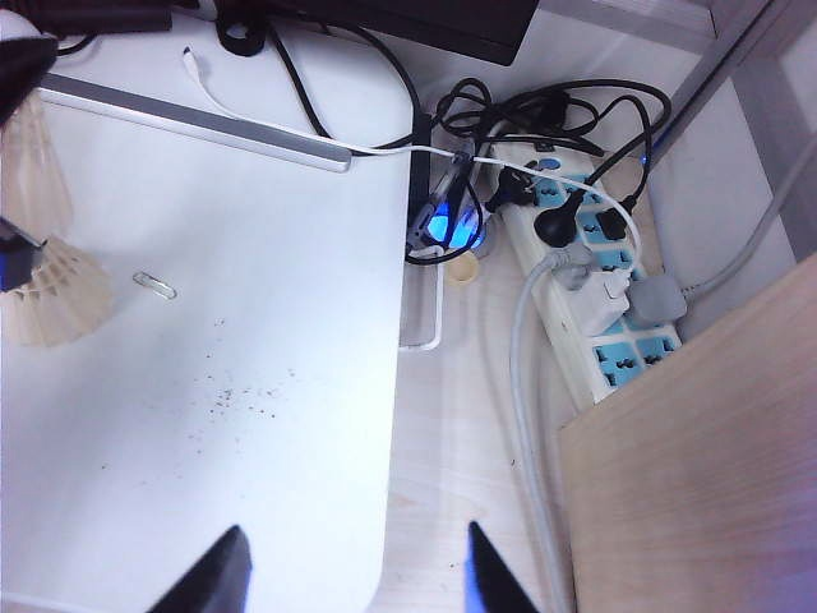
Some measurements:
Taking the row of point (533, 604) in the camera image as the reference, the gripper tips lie above it.
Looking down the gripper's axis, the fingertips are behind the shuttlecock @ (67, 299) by 20.0 centimetres.
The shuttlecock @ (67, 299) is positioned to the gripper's left.
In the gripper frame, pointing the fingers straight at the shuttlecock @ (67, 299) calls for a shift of 18.1 centimetres left and 7.8 centimetres down.
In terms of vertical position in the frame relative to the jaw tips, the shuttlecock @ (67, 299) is further up.
